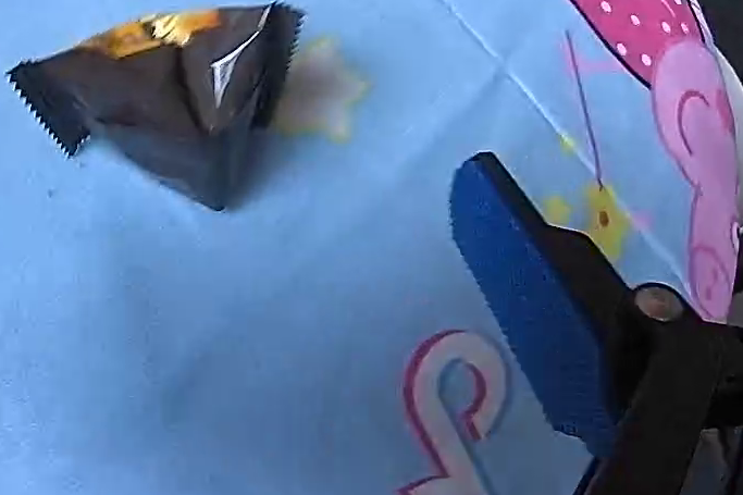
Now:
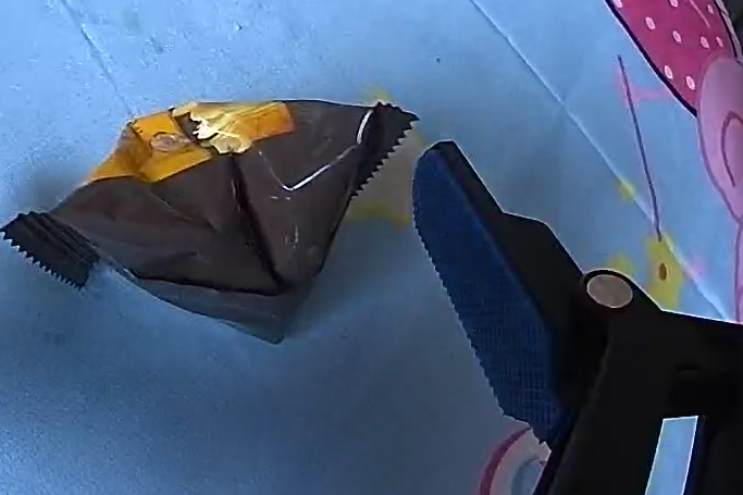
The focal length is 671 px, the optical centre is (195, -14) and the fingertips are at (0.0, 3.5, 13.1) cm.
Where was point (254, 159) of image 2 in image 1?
[192, 49]
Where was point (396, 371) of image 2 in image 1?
[329, 254]
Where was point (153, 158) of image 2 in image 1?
[121, 45]
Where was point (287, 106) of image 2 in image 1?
[218, 11]
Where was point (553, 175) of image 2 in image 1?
[487, 122]
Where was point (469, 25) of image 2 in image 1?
out of view
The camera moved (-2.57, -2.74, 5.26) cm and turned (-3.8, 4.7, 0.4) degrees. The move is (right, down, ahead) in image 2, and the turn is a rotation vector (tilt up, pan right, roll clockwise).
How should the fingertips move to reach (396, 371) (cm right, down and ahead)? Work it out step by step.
Match in image 1: (329, 254)
Lens distortion: too large to triangulate
Depth ≈ 14.1 cm
Right of the camera ≈ 5.0 cm
Down from the camera ≈ 9.5 cm
Offset = (right, down, depth) - fingertips = (5.0, 9.5, 14.1) - (0.0, 3.5, 13.1) = (5.0, 6.0, 1.0) cm
Would the fingertips close on that exact spot? no
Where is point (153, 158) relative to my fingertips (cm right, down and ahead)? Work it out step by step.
Match in image 1: (121, 45)
Lens distortion: small
With the camera's turn undone = (121, 45) rotated by (3.8, -4.7, -0.4) degrees = (65, 1)
Shift in y = 1 - 158 = -157 px
Pixels from centre = 1 - (-14) = 15 px
Depth = (focal length * move down - pixels from centre * move ahead) / shift = (671 * (-2.74) - 15 * 5.26) / (-157) = (-1838.54 - 78.9) / (-157) = -1917.44 / (-157) = 12.2 cm
Right of the camera = (x - centre x) * depth / focal length = (153 - 195) * 12.2 / 671 = -0.8 cm
Down from the camera = (y - centre y) * depth / focal length = (158 - (-14)) * 12.2 / 671 = 3.1 cm
Offset = (right, down, depth) - fingertips = (-0.8, 3.1, 12.2) - (0.0, 3.5, 13.1) = (-0.8, -0.4, -0.9) cm
Would the fingertips close on that exact spot? yes
